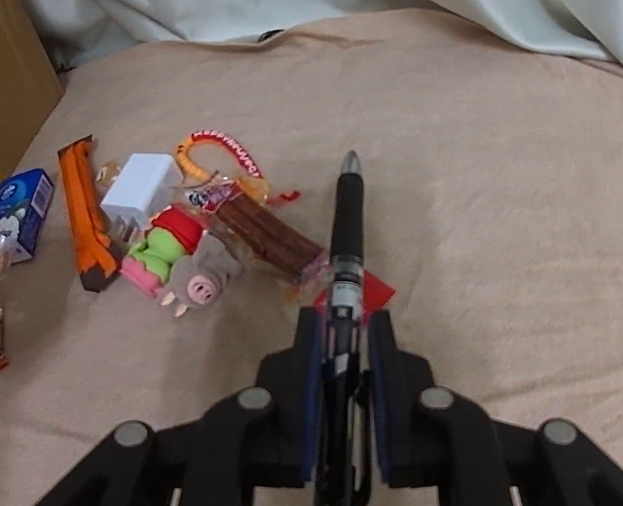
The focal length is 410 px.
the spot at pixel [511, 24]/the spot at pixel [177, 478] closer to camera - The spot at pixel [177, 478]
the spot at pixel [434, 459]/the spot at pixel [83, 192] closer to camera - The spot at pixel [434, 459]
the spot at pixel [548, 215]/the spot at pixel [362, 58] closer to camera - The spot at pixel [548, 215]
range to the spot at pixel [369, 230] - 211 mm
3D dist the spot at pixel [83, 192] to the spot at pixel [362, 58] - 229 mm
